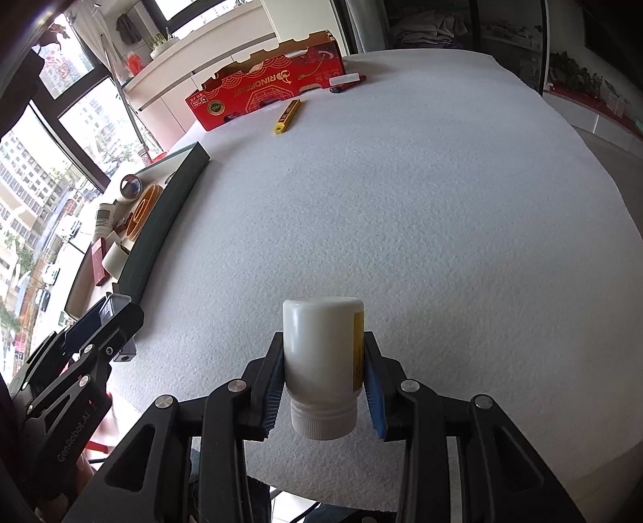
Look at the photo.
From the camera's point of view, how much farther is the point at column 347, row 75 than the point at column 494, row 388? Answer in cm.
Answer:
20.3 cm.
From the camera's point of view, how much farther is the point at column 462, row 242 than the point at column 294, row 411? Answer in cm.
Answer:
5.5 cm.
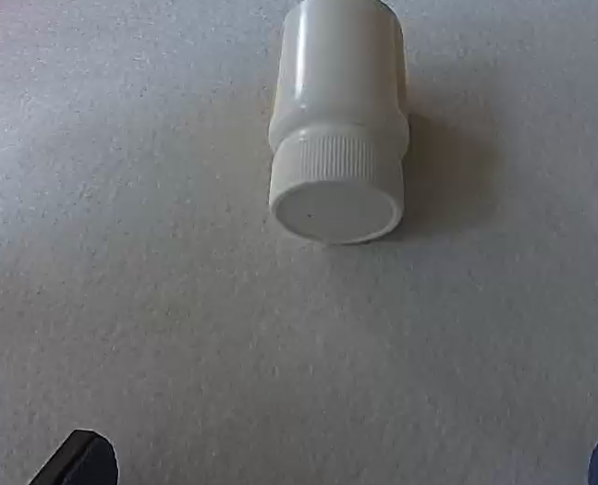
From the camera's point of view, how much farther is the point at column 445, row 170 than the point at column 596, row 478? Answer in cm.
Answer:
6.1 cm.
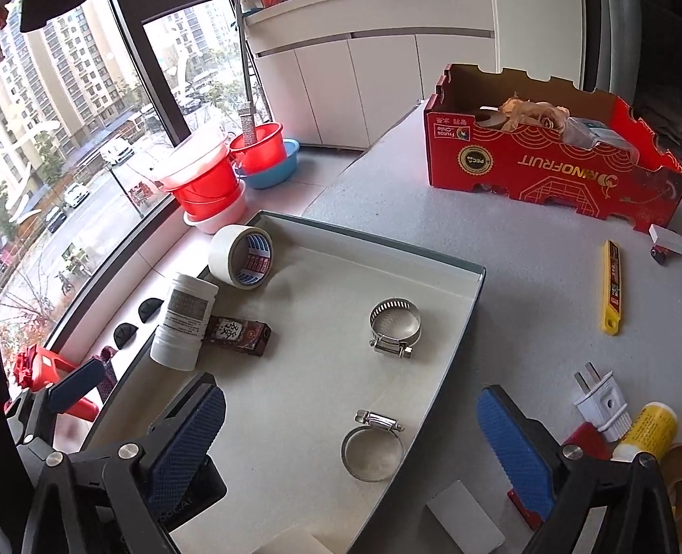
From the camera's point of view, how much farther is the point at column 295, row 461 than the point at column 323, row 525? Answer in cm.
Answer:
2.8 cm.
